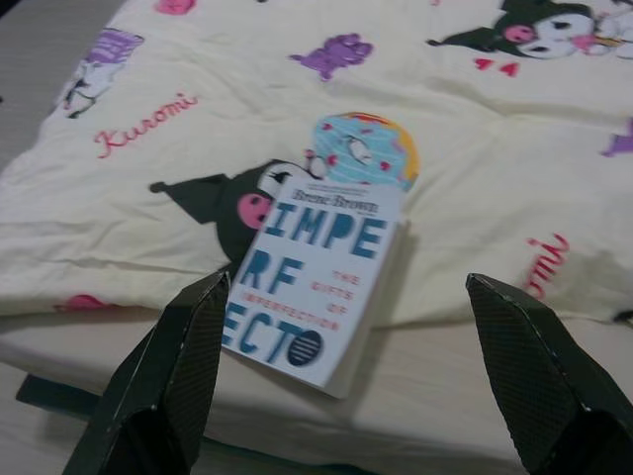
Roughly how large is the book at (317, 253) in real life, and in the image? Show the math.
True span ≈ 19.3 cm
Edges: (279, 370), (341, 184)
Span in the image = √((341 - 279)² + (370 - 184)²) = 196 px
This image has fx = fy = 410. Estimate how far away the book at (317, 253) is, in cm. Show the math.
Depth = focal length × true span / span in the image = 410 × 19.3 / 196 = 40.4 cm
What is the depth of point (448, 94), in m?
0.51
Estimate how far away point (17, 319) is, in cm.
42.6
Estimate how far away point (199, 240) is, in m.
0.42
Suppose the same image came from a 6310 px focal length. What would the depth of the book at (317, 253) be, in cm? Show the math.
Depth = focal length × true span / span in the image = 6310 × 19.3 / 196 = 621.3 cm
